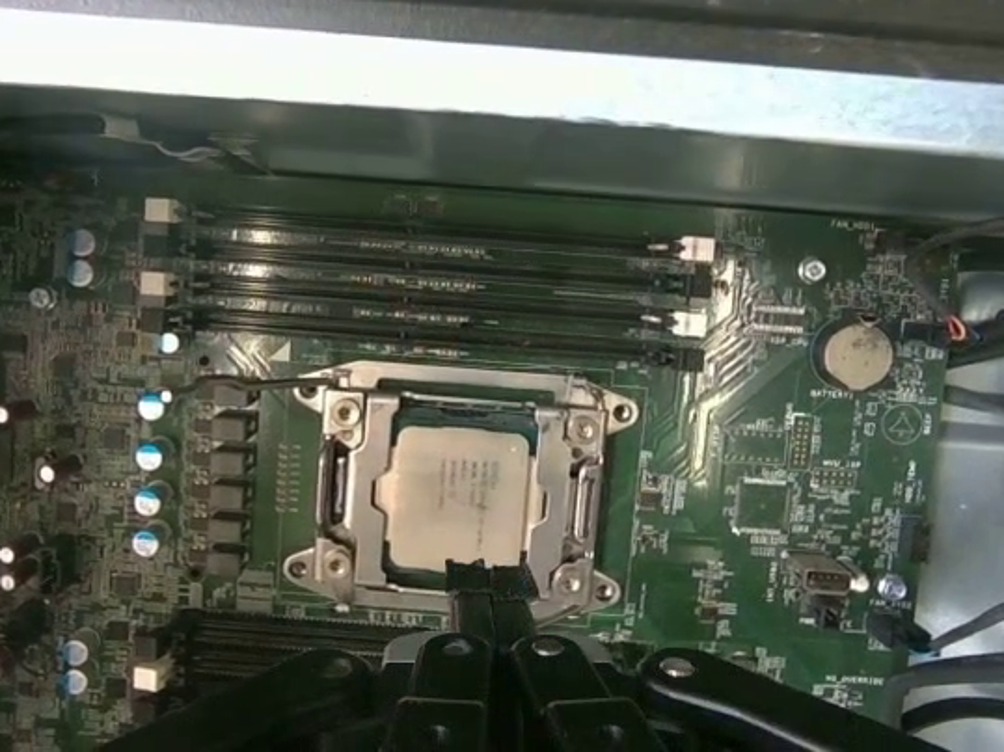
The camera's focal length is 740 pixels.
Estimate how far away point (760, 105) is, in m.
0.070
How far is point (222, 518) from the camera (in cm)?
22.3
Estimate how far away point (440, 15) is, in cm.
6.9
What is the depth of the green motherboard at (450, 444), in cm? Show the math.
Physical size: about 28.9 cm
Endpoints: (10, 462), (939, 426)
Size in pixels = sqrt((939 - 10)^2 + (462 - 426)^2) = 930 px
Depth = focal length * physical size / size in pixels = 740 * 28.9 / 930 = 23.0 cm
